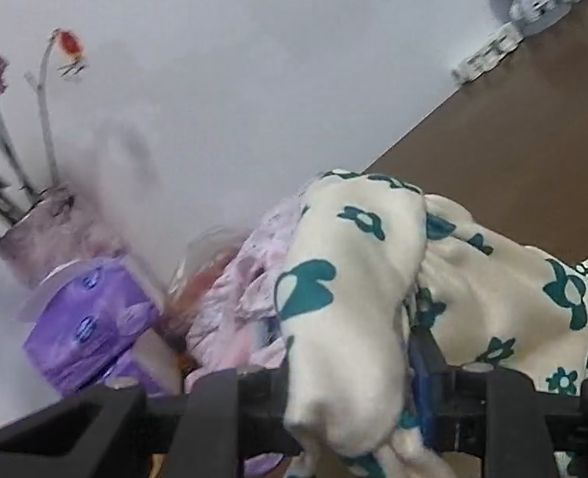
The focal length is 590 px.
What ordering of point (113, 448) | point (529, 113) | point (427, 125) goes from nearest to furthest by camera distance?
point (113, 448) → point (529, 113) → point (427, 125)

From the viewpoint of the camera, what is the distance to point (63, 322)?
0.528m

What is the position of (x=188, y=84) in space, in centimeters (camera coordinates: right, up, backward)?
(-13.7, 19.5, -72.4)

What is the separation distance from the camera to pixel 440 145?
62.5 centimetres

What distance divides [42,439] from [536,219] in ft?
1.137

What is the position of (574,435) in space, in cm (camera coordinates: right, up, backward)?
(4.7, -3.5, -8.8)

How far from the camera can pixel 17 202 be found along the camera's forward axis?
63.3 centimetres

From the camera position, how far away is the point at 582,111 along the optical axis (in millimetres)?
435

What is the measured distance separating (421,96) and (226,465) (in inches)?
29.33

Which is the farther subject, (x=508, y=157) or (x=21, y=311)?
(x=21, y=311)

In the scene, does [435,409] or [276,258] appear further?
[276,258]

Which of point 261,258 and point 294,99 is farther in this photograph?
point 294,99

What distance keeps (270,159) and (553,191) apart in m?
0.442

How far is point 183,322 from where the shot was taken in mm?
626

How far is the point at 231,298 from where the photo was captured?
46.9cm

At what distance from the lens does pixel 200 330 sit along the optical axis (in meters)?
0.581

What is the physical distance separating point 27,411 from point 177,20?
592 millimetres

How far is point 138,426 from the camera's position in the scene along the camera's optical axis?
0.309 ft

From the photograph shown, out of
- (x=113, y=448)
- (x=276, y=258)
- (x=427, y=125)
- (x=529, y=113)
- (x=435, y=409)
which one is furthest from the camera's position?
(x=427, y=125)

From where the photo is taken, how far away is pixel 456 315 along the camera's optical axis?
6.80 inches

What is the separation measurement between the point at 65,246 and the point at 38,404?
307mm

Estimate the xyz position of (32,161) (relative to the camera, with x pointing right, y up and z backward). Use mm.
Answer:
(-347, 97, -712)

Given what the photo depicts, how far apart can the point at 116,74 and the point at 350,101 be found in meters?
0.309
